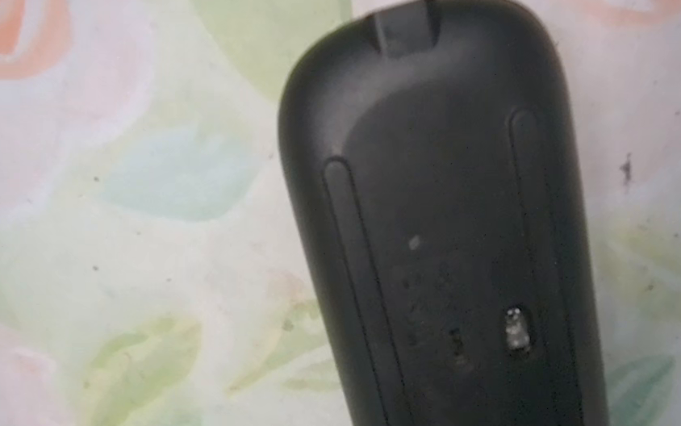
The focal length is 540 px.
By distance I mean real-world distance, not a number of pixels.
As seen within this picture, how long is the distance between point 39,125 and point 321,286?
70mm

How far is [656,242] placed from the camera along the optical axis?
12.3 centimetres

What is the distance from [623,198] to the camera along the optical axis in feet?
0.40

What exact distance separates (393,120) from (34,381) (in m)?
0.10

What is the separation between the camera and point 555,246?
97 millimetres

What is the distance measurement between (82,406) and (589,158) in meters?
0.13

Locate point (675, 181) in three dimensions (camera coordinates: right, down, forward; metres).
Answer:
(0.078, -0.006, 0.121)

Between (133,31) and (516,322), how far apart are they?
9.5 centimetres

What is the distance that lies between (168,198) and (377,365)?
59 mm

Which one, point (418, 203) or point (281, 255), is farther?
point (281, 255)

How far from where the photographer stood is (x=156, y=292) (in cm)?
12.9

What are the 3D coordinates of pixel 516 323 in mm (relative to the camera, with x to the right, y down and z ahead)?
(34, 20, 99)

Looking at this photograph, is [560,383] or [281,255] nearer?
[560,383]

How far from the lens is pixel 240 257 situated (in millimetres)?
127

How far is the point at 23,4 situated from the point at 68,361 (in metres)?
0.07

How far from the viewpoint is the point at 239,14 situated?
12.2 cm

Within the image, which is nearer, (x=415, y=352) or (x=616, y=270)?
(x=415, y=352)

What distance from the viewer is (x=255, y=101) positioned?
4.85 inches

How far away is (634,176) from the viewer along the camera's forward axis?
12.2 cm

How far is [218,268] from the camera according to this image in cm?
12.8

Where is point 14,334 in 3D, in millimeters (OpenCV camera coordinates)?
(-75, 27, 131)
